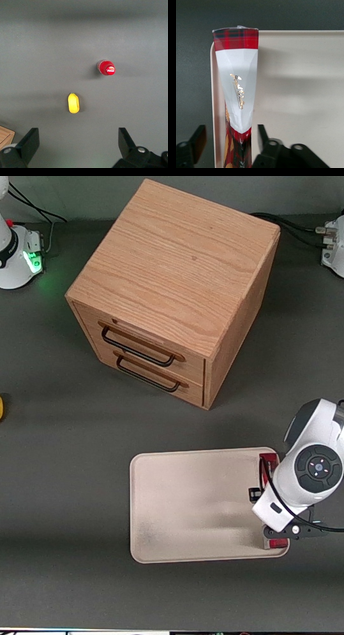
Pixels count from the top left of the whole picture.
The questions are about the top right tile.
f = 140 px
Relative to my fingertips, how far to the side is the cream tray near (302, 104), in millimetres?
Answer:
Around 118 mm right.
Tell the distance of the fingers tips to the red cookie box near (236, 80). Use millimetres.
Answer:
Approximately 81 mm.
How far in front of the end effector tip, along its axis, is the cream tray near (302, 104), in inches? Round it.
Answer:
The cream tray near (302, 104) is 3 in ahead.
